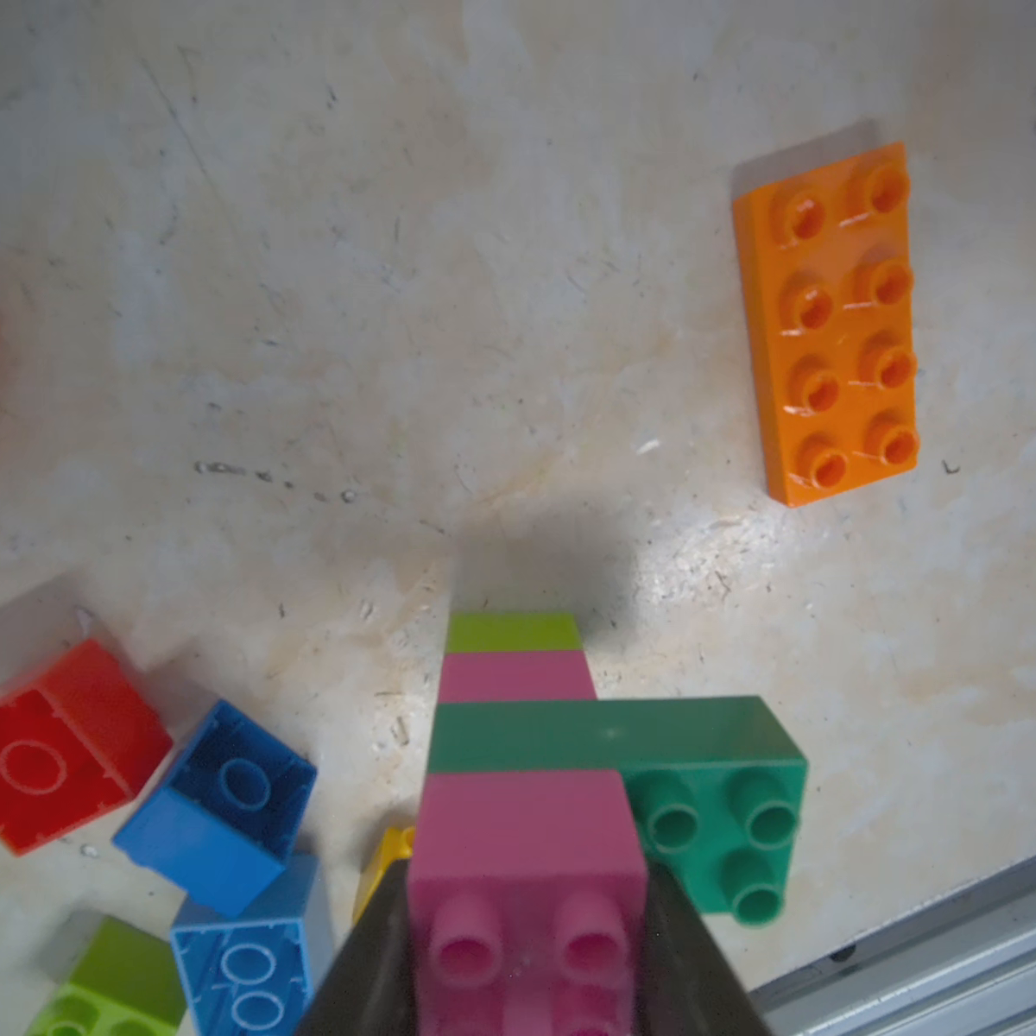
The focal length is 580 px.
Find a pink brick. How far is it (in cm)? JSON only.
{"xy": [528, 865], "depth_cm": 7.5}
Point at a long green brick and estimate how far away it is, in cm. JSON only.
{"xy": [712, 767], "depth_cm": 9.1}
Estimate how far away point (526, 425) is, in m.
0.127
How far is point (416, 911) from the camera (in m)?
0.076
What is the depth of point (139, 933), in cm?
16.2
